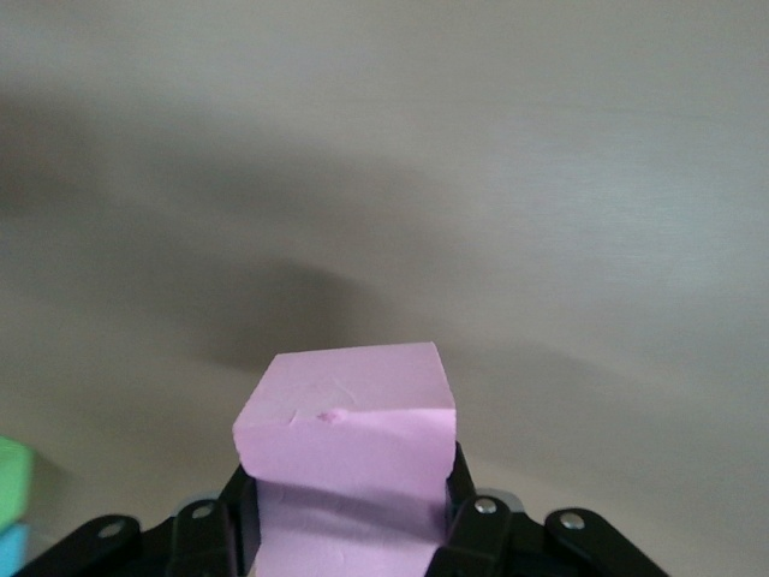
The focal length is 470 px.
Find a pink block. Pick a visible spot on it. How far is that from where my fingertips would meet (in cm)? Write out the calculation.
Where the fingertips would meet: at (356, 459), depth ≈ 16.4 cm
Pink block: at (345, 432), depth ≈ 12.1 cm
Ahead = object depth - fingertip depth = 12.1 - 16.4 = -4.3 cm
Right of the fingertips ≈ 0.0 cm
Down from the fingertips ≈ -2.3 cm
Distance = √(ahead² + right² + down²) = √((-4.3)² + 0.0² + (-2.3)²) = 4.9 cm
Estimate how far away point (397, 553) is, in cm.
12.9
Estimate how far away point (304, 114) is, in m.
0.26
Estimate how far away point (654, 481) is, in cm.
28.5
